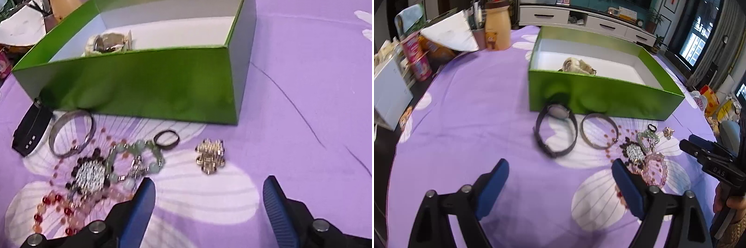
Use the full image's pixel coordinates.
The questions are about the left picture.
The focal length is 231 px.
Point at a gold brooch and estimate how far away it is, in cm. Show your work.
Location: (210, 156)
Edges: (209, 138), (211, 174)
Span in pixels = √((211 − 209)² + (174 − 138)²) = 36 px
True span ≈ 2.6 cm
Distance from the camera = focal length × true span / span in pixels = 231 × 2.6 / 36 = 16.7 cm
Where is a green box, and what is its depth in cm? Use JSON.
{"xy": [153, 81], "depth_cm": 16.7}
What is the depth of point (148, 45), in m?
0.30
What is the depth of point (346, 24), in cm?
27.4
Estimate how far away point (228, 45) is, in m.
0.13
